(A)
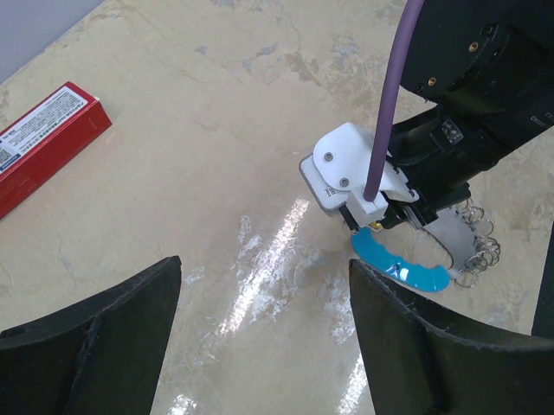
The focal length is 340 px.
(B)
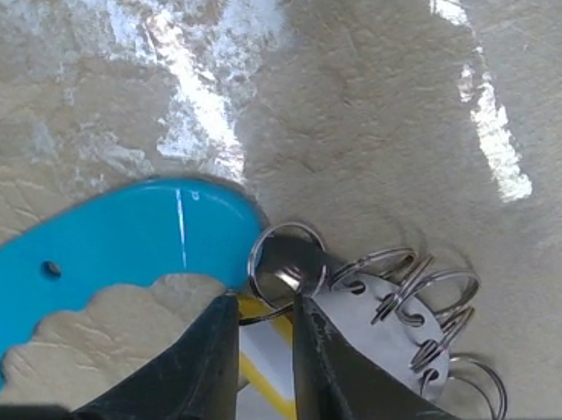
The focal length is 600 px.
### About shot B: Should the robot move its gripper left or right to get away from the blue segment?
right

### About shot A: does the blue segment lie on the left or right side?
right

